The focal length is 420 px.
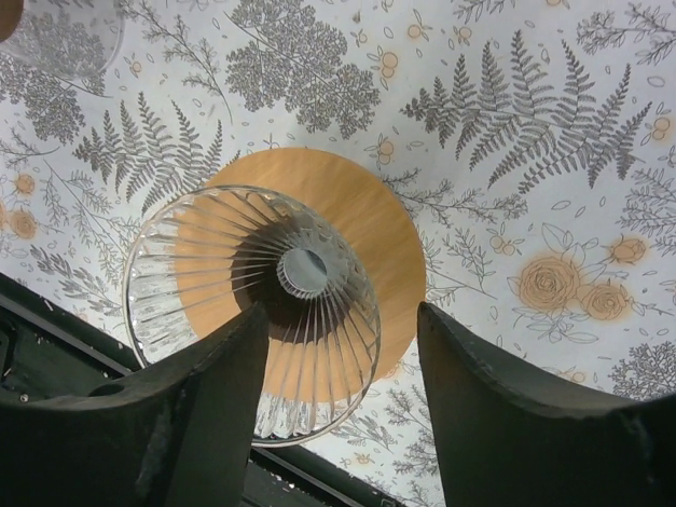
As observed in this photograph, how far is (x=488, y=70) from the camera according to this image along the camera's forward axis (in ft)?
0.93

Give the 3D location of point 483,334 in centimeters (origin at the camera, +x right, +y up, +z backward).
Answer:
(11.3, -6.3, -32.4)

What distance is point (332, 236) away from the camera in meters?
0.17

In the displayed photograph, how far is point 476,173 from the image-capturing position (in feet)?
0.98

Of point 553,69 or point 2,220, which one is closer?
point 553,69

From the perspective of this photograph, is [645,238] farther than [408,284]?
Yes

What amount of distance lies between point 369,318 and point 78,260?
33.5 centimetres

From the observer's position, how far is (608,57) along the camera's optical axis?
265 millimetres

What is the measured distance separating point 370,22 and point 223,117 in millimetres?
130

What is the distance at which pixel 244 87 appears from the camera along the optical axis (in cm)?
32.4

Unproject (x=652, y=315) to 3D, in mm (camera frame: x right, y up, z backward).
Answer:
(224, -44, -293)

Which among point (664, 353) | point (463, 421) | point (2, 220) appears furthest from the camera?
point (2, 220)

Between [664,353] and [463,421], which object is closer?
[463,421]

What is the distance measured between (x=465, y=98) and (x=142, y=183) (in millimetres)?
269

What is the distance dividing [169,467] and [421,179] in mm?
272

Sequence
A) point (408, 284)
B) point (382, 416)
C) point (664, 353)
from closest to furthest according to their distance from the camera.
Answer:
point (408, 284) < point (664, 353) < point (382, 416)

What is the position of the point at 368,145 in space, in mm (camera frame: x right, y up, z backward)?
(22, 80, -312)

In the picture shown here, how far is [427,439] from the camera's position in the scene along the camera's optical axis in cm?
35.4

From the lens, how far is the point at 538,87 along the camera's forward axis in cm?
27.9

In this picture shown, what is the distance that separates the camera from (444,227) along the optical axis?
0.31m

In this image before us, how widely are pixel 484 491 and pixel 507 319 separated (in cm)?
26.1

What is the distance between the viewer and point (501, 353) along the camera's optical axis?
9.5 cm

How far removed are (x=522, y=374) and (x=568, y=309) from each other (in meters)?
0.26
